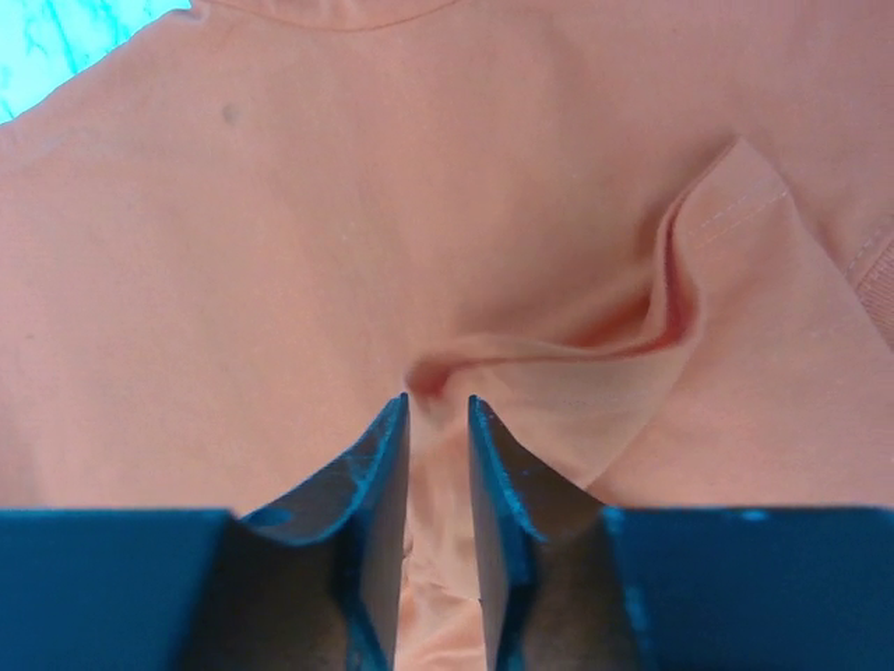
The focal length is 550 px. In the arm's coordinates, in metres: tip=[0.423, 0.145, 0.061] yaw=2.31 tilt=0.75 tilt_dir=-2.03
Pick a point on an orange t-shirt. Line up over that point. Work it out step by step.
Orange t-shirt: at (604, 217)
Where the gripper would land: (471, 382)
Error right in the image ~ 0.039 m
Error up in the image ~ 0.053 m
Image right, in the arm's axes = (cos(yaw), sin(yaw)) = (cos(2.31), sin(2.31)) = (-0.674, 0.739)
Image up, in the arm's axes = (-sin(yaw), cos(yaw)) = (-0.739, -0.674)
Move = error right * image right + error up * image up = 0.039 * (-0.674, 0.739) + 0.053 * (-0.739, -0.674) = (-0.065, -0.007) m
New position = tip + move = (0.423, 0.145) + (-0.065, -0.007) = (0.358, 0.138) m
Length of the move = sqrt((-0.065)**2 + (-0.007)**2) = 0.065 m
Lined up before the move (within 0.02 m)? 0.065 >= 0.02, so no
